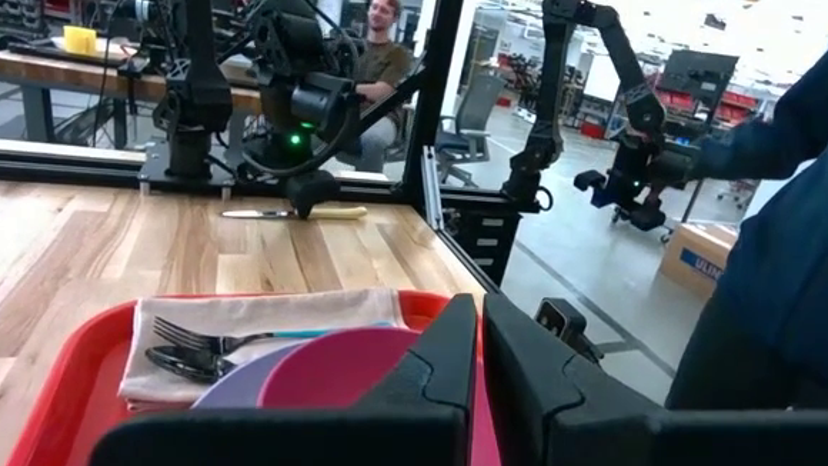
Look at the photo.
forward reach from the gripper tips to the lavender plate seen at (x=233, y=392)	0.167 m
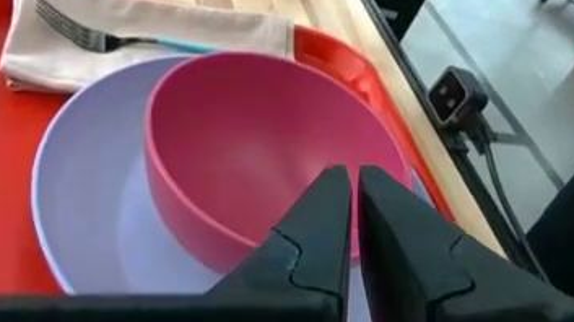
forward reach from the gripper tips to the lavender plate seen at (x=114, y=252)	0.143 m
